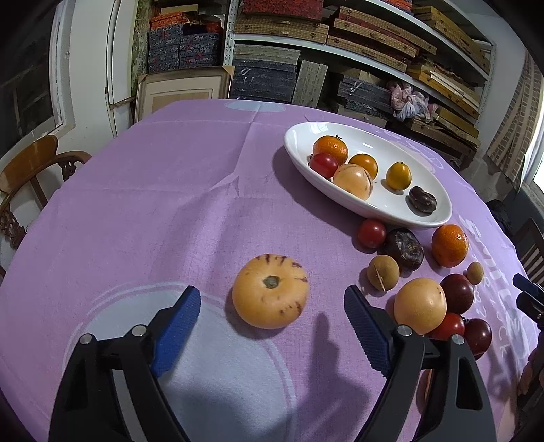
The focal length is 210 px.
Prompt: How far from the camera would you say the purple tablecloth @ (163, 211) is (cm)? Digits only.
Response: 18.3

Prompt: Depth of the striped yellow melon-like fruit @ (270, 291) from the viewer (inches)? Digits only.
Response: 4.3

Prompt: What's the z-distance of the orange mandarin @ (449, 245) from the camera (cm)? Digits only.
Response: 15.7

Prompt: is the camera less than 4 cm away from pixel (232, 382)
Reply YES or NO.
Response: NO.

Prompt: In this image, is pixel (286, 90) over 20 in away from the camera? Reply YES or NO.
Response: YES.

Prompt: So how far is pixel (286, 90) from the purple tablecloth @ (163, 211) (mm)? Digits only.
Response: 1252

